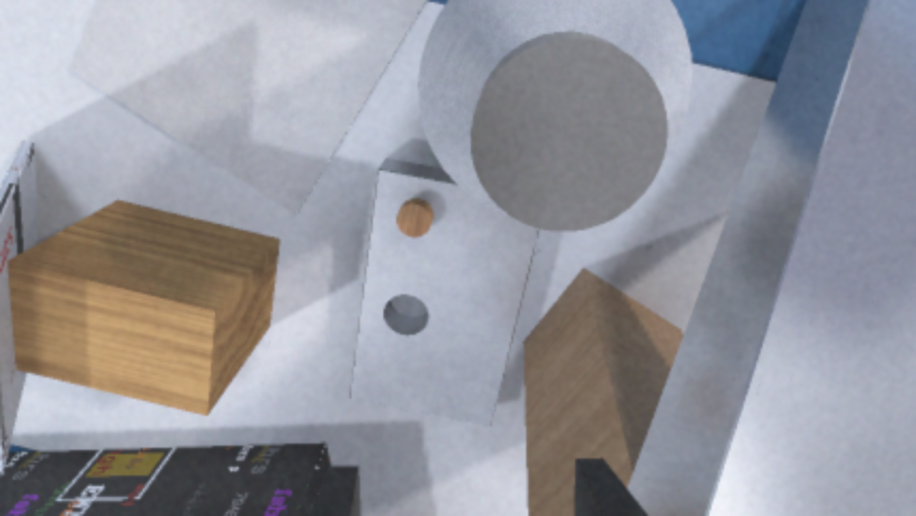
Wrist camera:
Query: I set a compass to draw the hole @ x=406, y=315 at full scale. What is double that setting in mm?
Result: 19 millimeters
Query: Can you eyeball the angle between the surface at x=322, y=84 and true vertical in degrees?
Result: 90 degrees
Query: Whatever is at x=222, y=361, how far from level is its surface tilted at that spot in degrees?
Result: 90 degrees
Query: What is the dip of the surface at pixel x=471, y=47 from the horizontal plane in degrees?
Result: 61 degrees
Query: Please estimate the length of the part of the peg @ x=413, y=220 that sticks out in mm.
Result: 7 millimeters
